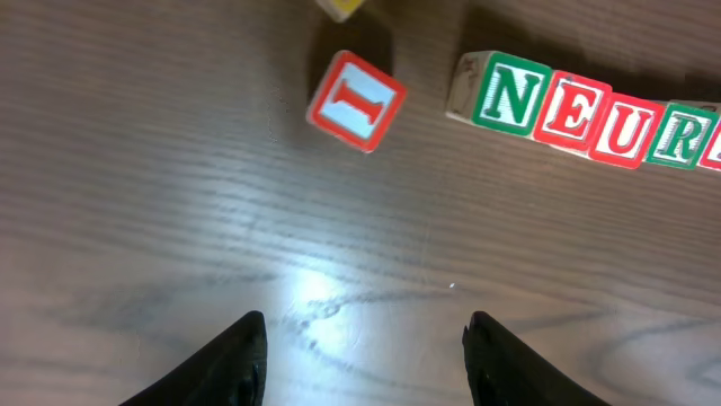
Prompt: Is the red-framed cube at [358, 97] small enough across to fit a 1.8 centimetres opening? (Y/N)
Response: N.

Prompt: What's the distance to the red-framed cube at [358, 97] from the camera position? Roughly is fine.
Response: About 14 centimetres.

